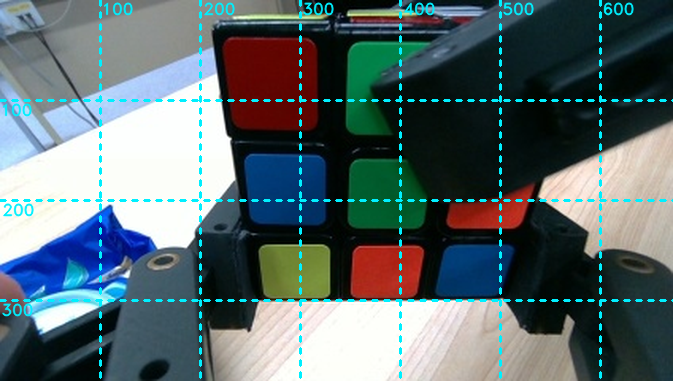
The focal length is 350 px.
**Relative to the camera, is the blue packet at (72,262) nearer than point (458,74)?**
no

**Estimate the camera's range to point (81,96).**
around 1.325 metres

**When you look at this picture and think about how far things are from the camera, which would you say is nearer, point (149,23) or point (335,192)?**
point (335,192)

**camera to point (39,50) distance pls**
around 1.176 metres

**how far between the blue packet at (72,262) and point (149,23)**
around 1.476 metres

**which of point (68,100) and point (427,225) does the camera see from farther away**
point (68,100)

